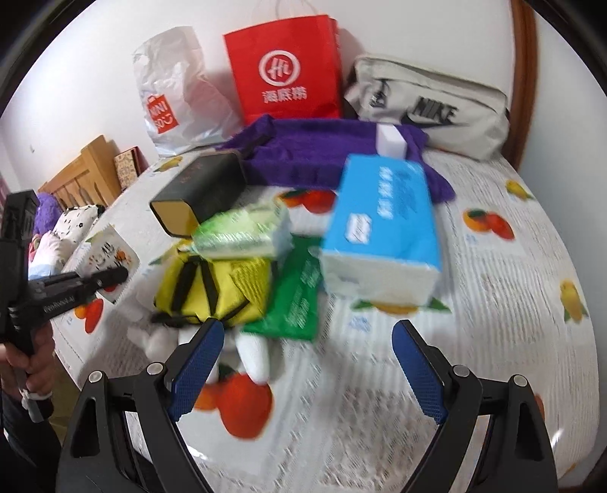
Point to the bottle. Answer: I'd need a view that shows the bottle, and this one doesn't.
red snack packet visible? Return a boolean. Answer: False
